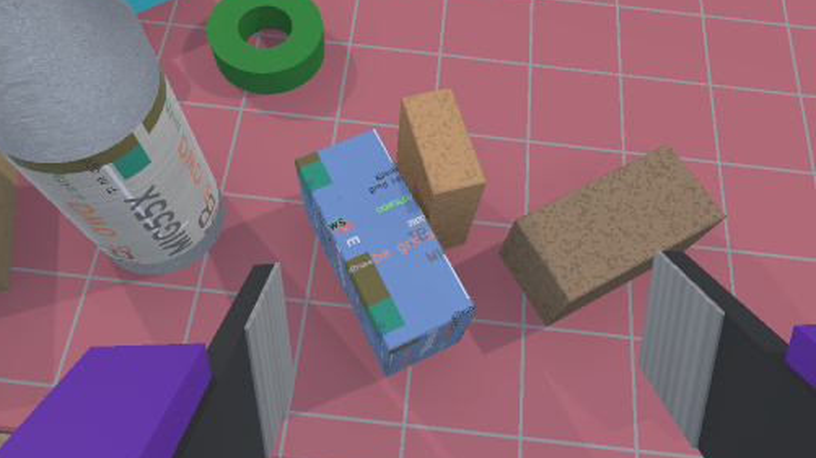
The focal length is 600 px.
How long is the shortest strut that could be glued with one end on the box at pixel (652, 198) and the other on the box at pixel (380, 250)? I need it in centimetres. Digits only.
4.3
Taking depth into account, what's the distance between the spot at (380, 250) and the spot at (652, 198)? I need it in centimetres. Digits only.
13.9
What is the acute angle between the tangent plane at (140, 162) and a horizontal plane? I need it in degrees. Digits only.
90
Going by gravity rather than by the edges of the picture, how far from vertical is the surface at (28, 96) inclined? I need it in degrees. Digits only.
30
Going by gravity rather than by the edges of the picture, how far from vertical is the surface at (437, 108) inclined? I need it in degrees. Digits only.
90
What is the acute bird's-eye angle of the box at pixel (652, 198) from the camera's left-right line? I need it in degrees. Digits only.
29
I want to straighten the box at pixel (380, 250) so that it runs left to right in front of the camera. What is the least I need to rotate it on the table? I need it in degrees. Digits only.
63
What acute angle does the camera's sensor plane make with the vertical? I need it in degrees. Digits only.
64
